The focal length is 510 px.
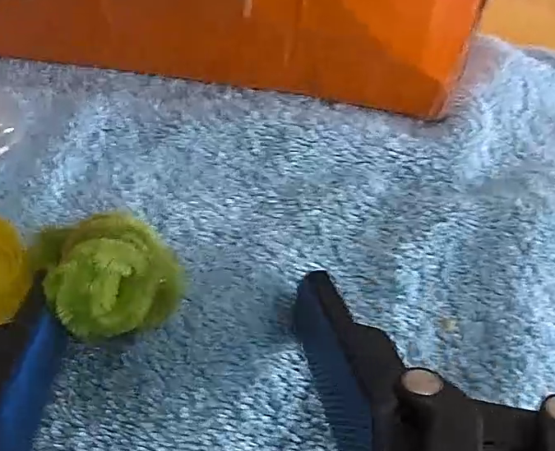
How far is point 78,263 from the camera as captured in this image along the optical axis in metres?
0.093

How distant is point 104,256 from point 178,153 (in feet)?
0.192

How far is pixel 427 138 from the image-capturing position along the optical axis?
161 mm

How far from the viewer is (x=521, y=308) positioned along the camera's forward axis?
12.9 centimetres

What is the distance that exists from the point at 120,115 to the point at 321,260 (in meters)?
0.077

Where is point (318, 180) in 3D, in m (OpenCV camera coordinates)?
(0.012, -0.013, 0.146)

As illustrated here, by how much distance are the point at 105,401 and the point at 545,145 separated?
0.165 metres

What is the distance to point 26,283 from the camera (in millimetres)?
109

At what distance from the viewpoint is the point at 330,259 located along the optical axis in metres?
0.132

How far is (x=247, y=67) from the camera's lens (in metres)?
0.154

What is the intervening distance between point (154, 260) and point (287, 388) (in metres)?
0.042

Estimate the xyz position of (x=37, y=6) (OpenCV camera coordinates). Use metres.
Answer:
(-0.072, -0.066, 0.131)

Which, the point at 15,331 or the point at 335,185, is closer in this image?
the point at 15,331

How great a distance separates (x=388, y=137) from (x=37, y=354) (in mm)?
120

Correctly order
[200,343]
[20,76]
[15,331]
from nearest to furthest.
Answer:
[15,331], [200,343], [20,76]

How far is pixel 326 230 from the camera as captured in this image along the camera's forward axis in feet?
0.448

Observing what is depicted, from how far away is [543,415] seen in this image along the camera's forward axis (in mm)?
74

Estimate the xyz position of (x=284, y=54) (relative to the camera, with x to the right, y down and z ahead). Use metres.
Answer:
(0.003, -0.051, 0.146)

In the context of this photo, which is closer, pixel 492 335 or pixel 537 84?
pixel 492 335

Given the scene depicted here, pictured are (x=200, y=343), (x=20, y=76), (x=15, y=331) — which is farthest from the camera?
(x=20, y=76)

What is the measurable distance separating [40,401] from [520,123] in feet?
0.578

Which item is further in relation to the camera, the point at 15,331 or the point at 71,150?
the point at 71,150

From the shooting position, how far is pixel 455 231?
0.464 ft
